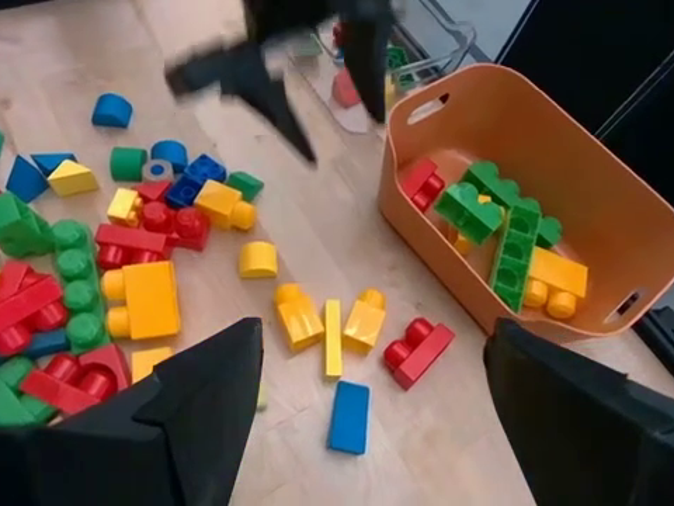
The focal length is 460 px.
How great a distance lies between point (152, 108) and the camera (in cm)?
53.0

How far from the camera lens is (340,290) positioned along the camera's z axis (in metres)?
0.463

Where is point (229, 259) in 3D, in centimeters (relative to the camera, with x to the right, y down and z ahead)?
(-10.9, 0.6, 45.9)

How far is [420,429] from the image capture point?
412 millimetres

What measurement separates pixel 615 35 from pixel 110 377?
1.577m

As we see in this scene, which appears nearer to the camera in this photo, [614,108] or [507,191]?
[507,191]

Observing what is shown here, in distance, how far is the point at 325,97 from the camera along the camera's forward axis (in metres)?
0.579

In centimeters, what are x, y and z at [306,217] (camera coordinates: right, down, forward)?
(-3.3, -3.9, 49.6)

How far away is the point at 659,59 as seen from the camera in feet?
4.048

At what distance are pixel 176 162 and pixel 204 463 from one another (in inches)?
17.74

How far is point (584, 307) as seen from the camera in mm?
465

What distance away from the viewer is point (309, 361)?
0.425 metres

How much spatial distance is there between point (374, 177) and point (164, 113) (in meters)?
0.257

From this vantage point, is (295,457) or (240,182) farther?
(240,182)

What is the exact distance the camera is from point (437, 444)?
1.339 ft

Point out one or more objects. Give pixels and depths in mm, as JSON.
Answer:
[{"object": "orange tub", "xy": [614, 198], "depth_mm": 438}]

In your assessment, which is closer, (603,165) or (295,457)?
(295,457)

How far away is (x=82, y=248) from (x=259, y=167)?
20.0cm
